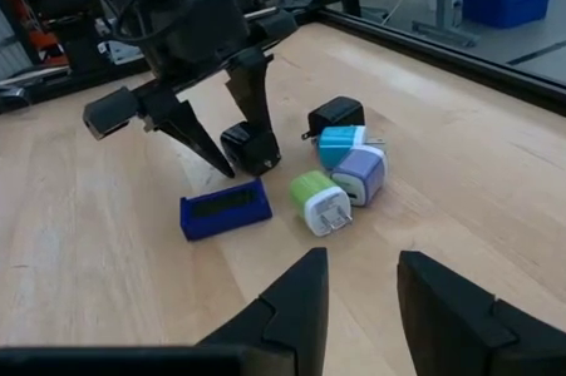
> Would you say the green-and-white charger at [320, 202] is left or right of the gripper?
Left
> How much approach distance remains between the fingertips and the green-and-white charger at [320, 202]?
0.142 meters
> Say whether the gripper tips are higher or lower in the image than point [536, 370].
Higher
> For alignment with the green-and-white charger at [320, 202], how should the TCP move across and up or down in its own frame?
Left 0.012 meters; down 0.038 meters
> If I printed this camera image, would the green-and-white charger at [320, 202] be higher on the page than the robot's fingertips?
Yes
